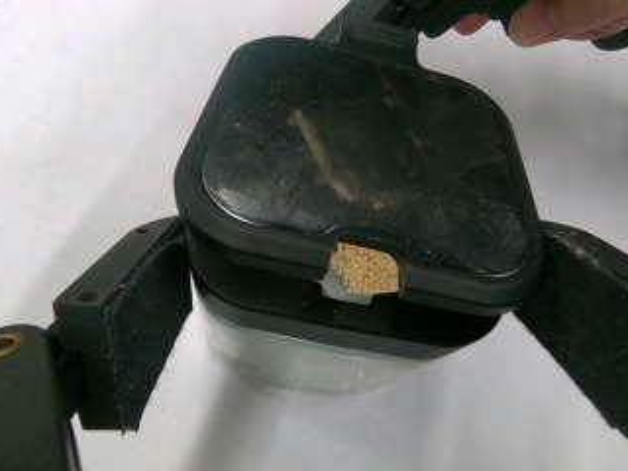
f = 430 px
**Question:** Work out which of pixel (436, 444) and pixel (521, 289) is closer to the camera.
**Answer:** Pixel (521, 289)

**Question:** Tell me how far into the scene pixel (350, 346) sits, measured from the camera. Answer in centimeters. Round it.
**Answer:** 9cm

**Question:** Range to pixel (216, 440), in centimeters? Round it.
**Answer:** 15cm

